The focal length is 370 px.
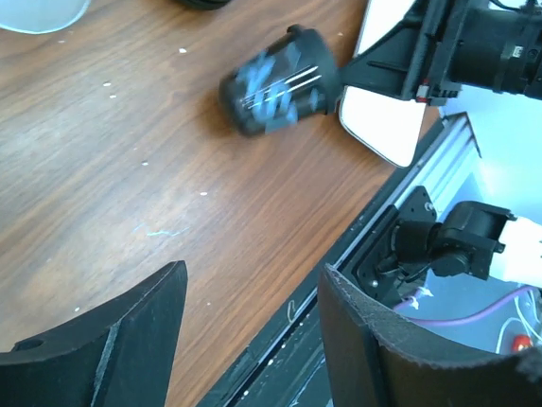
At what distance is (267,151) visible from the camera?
1.370ft

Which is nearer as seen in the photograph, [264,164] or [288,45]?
[288,45]

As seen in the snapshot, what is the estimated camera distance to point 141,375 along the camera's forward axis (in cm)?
9.3

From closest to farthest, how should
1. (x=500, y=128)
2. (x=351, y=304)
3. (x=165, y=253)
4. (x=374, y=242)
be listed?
(x=351, y=304) < (x=165, y=253) < (x=374, y=242) < (x=500, y=128)

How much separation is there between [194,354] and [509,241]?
36.1 cm

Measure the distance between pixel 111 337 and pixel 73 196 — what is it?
0.263 m

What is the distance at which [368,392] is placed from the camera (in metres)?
0.075

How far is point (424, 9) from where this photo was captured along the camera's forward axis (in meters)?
0.287

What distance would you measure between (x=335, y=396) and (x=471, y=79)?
0.919ft

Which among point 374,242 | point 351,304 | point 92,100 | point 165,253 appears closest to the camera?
point 351,304

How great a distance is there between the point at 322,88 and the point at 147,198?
189mm

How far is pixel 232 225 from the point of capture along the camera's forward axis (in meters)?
0.391

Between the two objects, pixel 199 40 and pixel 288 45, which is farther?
pixel 199 40

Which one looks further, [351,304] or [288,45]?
[288,45]

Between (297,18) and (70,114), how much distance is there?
0.939ft

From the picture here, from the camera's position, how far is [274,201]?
42.4 centimetres

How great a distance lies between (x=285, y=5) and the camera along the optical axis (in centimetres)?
43.3

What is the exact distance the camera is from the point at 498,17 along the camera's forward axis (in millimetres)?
271

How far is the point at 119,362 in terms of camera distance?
80 mm

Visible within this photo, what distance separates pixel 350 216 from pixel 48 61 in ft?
1.233

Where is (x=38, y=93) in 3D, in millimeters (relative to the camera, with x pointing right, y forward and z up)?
(-183, 288, 87)

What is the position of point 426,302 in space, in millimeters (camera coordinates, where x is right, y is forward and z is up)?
(251, 592, -160)

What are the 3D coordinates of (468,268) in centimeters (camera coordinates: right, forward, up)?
(23.3, 43.1, -7.7)
